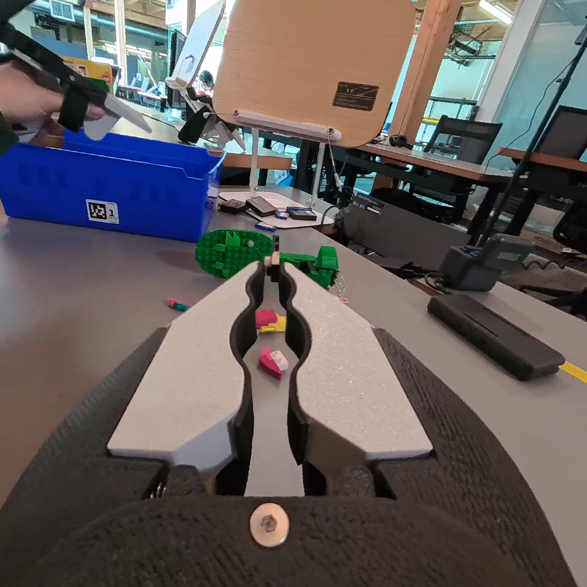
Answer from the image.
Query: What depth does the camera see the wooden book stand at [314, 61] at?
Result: 590 millimeters, roughly.
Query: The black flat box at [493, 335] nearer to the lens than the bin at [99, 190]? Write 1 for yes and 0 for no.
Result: 1
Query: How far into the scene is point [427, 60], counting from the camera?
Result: Depth: 2542 millimeters.
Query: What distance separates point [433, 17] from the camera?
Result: Around 2469 millimeters.
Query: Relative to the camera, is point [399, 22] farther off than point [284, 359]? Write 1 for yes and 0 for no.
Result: 1
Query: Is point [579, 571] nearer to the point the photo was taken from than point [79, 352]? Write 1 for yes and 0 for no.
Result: 1
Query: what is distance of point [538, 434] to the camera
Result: The camera is 275 millimeters from point [538, 434].
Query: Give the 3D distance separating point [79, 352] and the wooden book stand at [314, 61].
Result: roughly 602 millimeters
